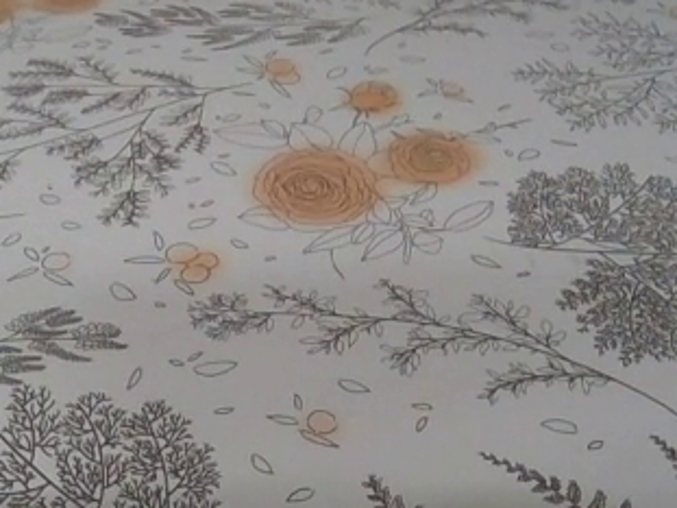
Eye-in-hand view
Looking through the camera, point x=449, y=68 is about 33.6 cm away.
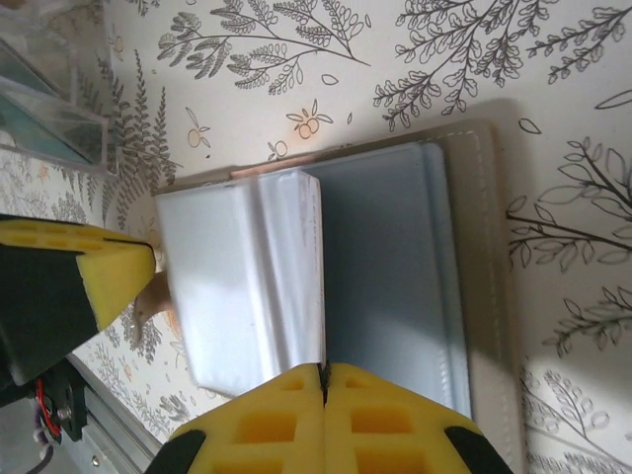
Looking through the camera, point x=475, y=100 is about 9.8 cm away.
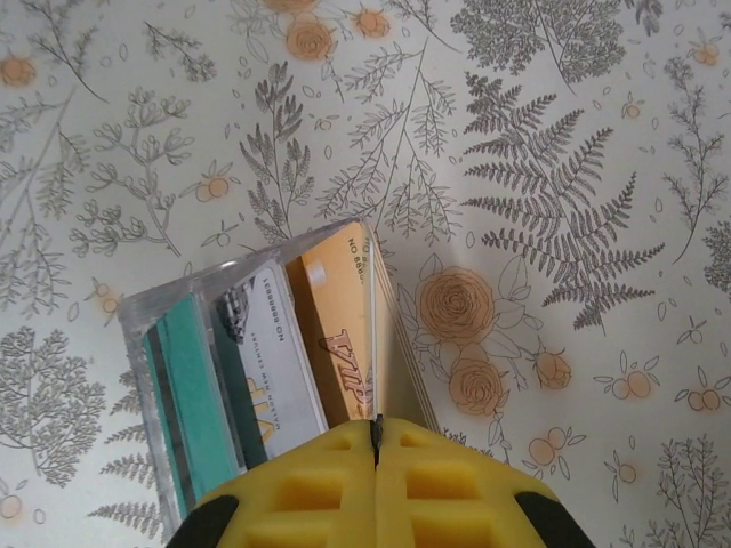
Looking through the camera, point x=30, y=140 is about 23.6 cm away.
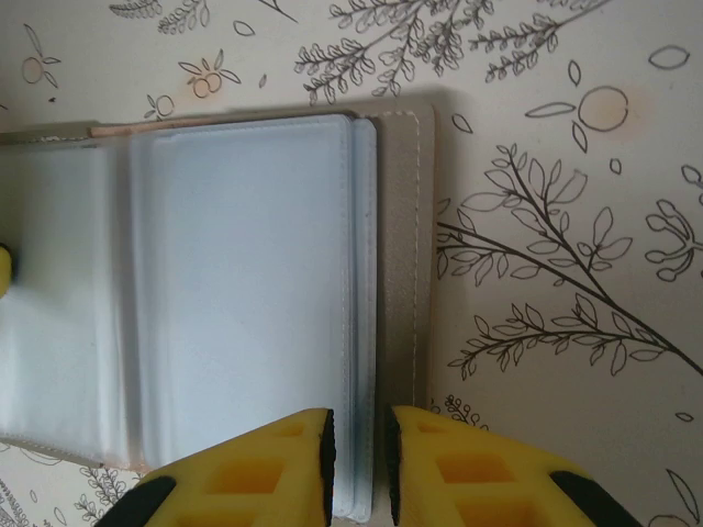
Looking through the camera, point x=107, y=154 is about 11.7 cm away.
